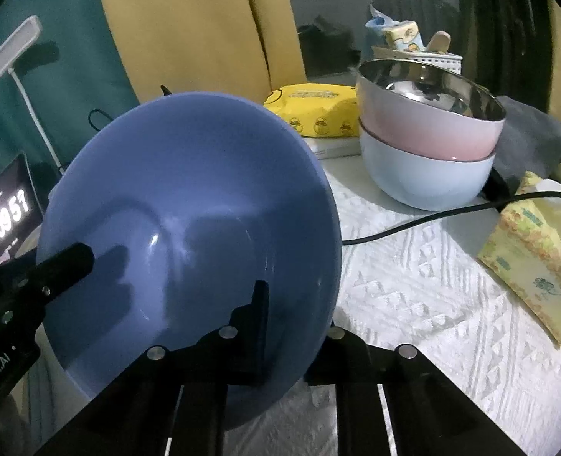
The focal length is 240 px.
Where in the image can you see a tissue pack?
(540, 258)

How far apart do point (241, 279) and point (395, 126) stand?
0.135 m

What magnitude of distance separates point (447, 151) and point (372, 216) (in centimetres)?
8.6

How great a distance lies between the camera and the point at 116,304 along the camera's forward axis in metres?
0.130

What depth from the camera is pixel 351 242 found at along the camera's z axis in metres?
0.168

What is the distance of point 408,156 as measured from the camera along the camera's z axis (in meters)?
0.124

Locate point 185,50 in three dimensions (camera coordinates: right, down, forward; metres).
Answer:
(-0.116, -0.216, 0.210)

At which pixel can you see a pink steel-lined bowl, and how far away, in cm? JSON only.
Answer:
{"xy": [429, 124], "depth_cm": 10.0}

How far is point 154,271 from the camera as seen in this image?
154 millimetres

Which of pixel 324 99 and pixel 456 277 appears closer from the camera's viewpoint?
pixel 456 277

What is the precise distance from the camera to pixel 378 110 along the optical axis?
0.123 meters

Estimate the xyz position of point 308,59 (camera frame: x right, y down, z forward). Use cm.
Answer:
(6.7, -39.9, 45.4)

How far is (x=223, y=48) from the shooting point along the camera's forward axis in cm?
22.1

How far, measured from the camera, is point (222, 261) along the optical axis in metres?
0.155

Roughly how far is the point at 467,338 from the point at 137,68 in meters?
0.419

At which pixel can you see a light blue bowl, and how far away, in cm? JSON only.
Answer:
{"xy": [424, 181], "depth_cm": 12.8}

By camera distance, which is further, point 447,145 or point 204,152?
point 204,152

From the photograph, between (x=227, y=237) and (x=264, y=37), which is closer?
(x=227, y=237)

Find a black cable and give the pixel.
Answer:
[450,212]

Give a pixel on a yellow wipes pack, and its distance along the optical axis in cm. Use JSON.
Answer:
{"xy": [317, 108], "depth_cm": 22.6}

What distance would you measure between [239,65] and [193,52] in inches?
2.45

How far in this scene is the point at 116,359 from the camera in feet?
0.351
